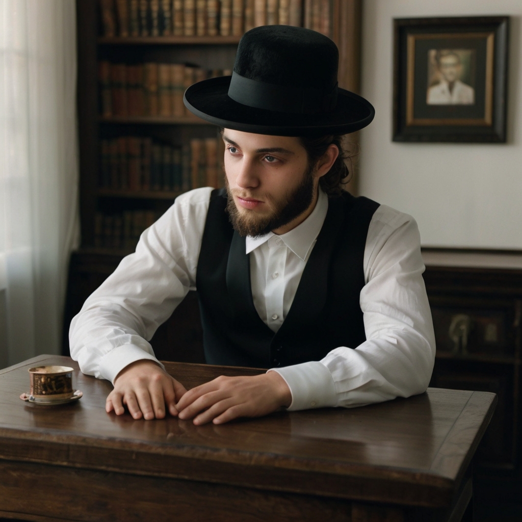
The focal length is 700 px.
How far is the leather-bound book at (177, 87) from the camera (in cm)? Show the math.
Endpoints: (177, 63), (177, 116)
True size: about 26.1 cm
Size in the image = 116 - 63 = 53 px
Distance from the camera = focal length * true size / size in the image = 700 * 26.1 / 53 = 344.7 cm
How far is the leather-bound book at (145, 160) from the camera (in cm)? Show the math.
Endpoints: (146, 137), (145, 190)
True size: about 27.0 cm
Size in the image = sqrt((146 - 145)^2 + (190 - 137)^2) = 53 px
Distance from the camera = focal length * true size / size in the image = 700 * 27.0 / 53 = 356.6 cm
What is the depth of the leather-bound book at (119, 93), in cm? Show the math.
Endpoints: (118, 63), (120, 115)
True size: about 26.1 cm
Size in the image = sqrt((120 - 118)^2 + (115 - 63)^2) = 52 px
Distance from the camera = focal length * true size / size in the image = 700 * 26.1 / 52 = 351.3 cm
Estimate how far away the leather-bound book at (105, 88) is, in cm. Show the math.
Endpoints: (104, 60), (106, 116)
True size: about 27.9 cm
Size in the image = sqrt((106 - 104)^2 + (116 - 60)^2) = 56 px
Distance from the camera = focal length * true size / size in the image = 700 * 27.9 / 56 = 348.8 cm
